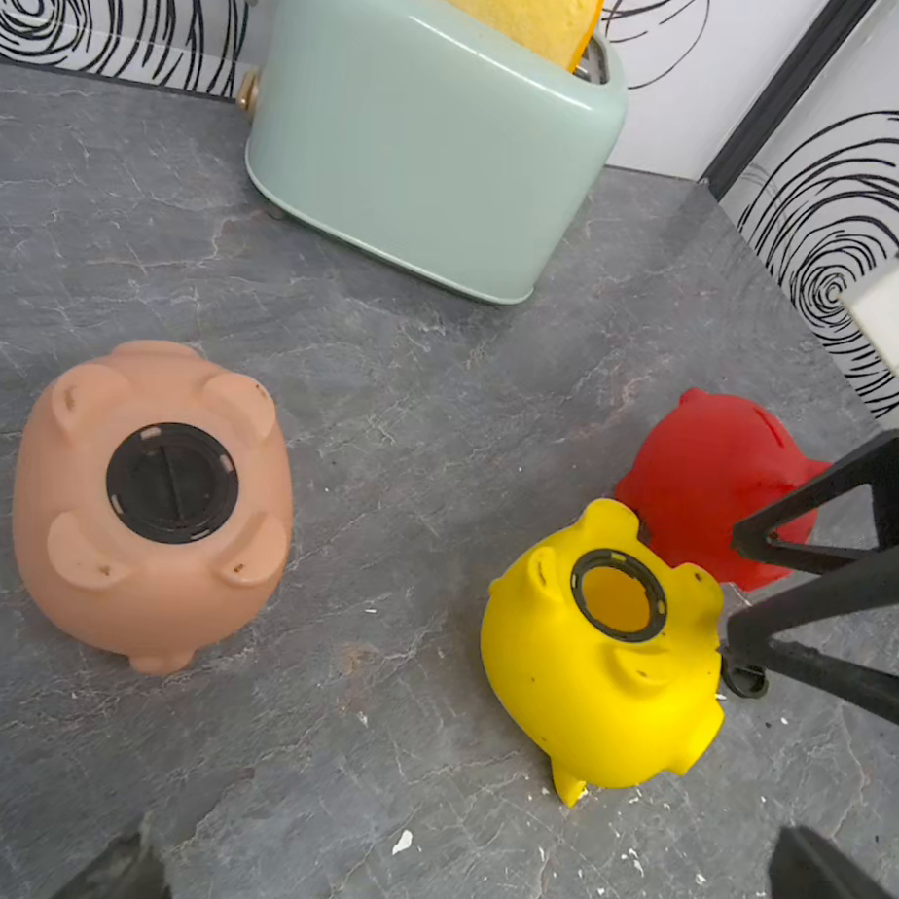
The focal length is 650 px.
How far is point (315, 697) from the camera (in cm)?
31.2
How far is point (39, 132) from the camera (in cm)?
42.3
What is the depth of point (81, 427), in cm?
22.3
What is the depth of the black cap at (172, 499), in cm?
22.9
